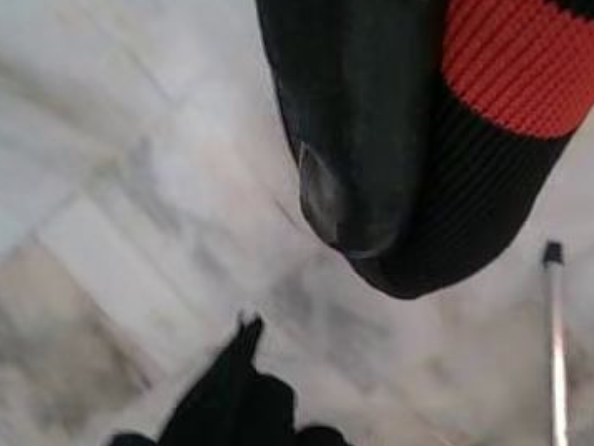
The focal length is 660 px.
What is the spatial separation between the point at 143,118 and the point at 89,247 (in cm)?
21.5

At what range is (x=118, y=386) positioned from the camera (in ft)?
3.658

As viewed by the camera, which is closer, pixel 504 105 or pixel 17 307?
pixel 504 105

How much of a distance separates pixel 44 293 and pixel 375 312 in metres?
0.490

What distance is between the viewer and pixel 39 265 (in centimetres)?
101.2

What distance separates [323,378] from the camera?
1064 mm

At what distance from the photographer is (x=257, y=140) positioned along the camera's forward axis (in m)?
0.890

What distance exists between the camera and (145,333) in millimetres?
1053

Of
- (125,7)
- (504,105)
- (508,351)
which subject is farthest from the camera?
(508,351)

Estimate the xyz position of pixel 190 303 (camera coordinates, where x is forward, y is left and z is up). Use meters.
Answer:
(1.018, 0.157, -0.121)

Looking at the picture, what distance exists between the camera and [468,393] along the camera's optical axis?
1.053 metres

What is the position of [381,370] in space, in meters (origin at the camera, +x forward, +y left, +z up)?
(1.044, -0.135, -0.235)

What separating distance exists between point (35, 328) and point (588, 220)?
32.92 inches

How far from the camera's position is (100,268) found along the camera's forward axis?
3.296 ft

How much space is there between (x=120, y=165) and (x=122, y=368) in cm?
35.3

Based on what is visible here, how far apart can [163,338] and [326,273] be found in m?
0.283

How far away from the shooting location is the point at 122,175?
935mm

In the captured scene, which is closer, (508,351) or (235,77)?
(235,77)

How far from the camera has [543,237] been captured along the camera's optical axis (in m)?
0.903

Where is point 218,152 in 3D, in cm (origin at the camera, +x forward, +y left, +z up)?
(90.3, 9.9, 9.1)

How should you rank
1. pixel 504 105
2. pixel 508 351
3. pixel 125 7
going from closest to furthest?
pixel 504 105
pixel 125 7
pixel 508 351

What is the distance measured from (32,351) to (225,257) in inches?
14.45

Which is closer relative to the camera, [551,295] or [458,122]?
[458,122]
